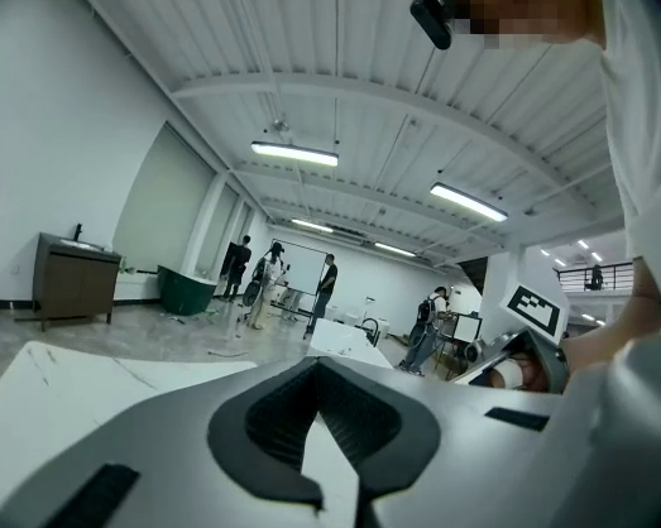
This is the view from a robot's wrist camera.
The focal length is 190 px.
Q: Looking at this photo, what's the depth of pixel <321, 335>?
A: 7.3 feet
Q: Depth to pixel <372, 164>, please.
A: 8.8 feet
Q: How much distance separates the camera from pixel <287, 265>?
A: 12.6 feet
